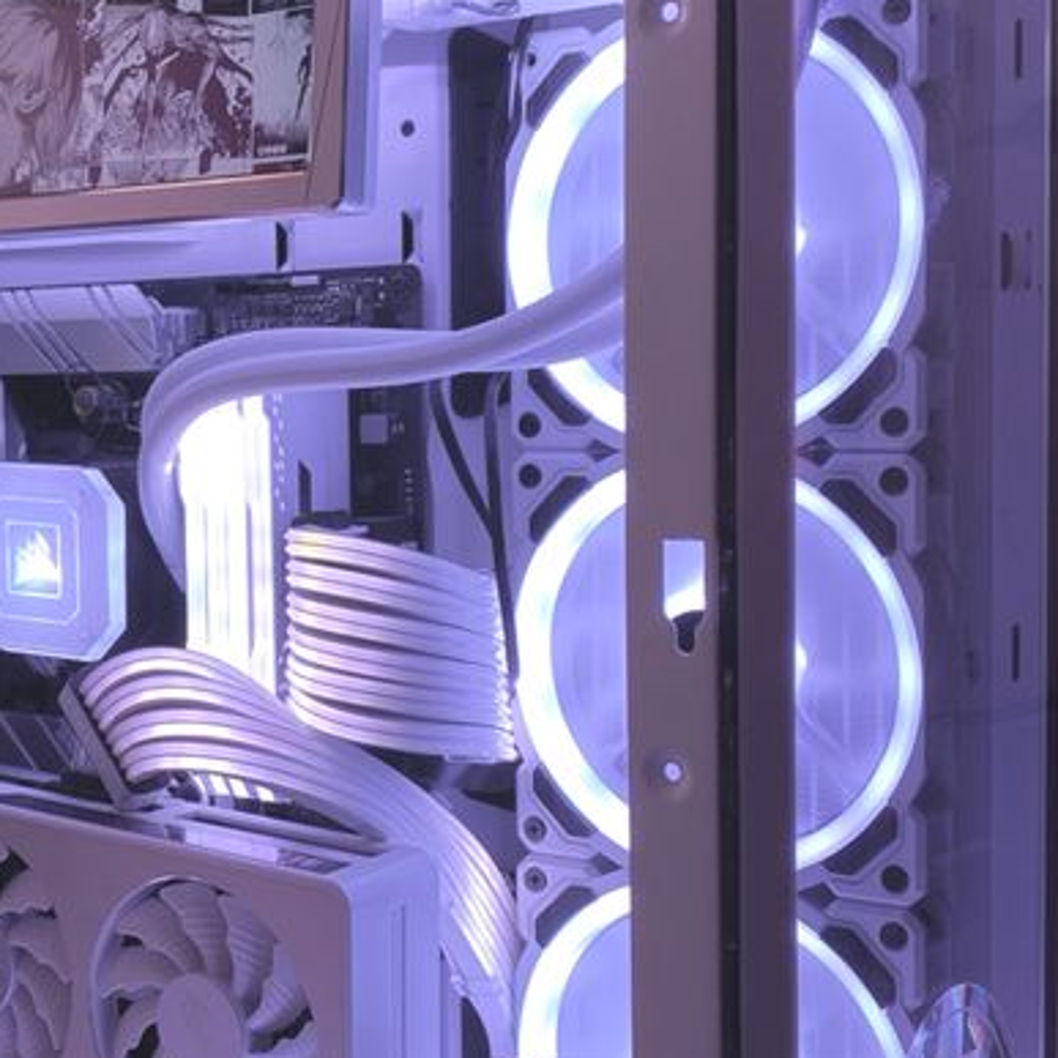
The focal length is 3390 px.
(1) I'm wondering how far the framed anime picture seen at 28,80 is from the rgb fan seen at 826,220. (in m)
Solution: 0.214 meters
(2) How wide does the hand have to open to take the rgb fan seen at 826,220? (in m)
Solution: 0.106 meters
